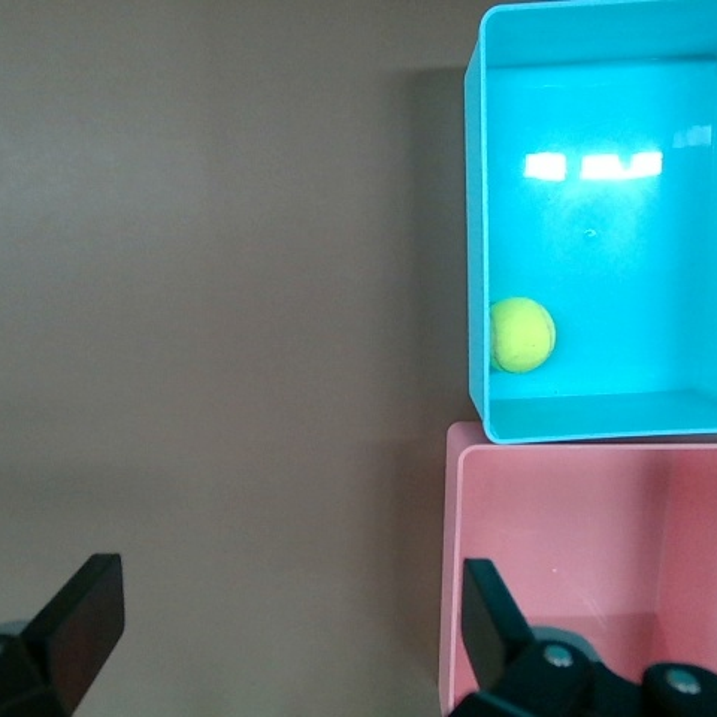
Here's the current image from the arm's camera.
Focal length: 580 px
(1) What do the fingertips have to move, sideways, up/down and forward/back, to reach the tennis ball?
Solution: 17.0cm to the right; 4.5cm up; 32.6cm forward.
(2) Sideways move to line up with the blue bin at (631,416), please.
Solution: 26.7cm to the right.
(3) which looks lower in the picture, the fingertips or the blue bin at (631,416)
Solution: The fingertips.
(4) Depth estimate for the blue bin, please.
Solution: 49.1cm.
